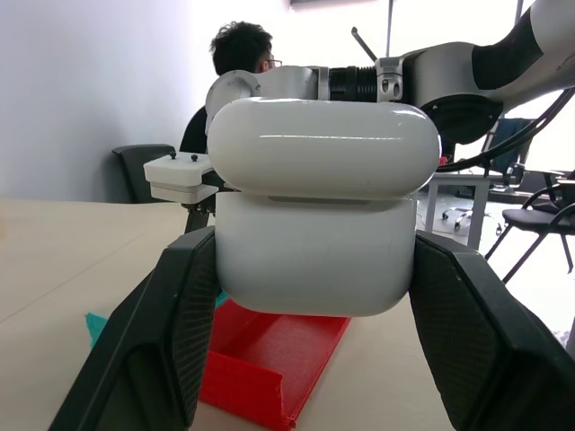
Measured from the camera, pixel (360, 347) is 31.4 cm away.
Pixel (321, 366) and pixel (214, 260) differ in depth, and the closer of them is pixel (214, 260).
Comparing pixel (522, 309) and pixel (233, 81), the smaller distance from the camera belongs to pixel (522, 309).
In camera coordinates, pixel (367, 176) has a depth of 7.8 cm.
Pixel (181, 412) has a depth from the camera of 6.7 cm.
